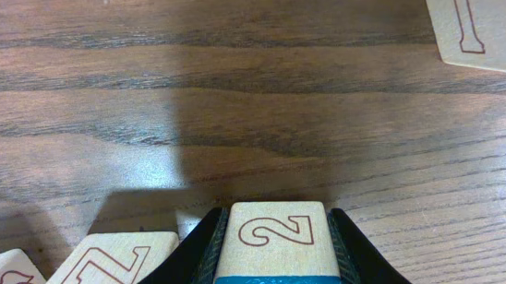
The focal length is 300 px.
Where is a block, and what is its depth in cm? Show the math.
Location: (277, 251)
Edges: (223, 242), (331, 242)
Apparent size = 331 - 223 = 108 px
Real size ~ 2.8 cm
Distance from the camera = focal length * real size / apparent size = 300 * 2.8 / 108 = 7.8 cm
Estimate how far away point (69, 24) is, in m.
0.080
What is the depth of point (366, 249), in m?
0.066
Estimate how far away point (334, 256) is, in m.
0.074
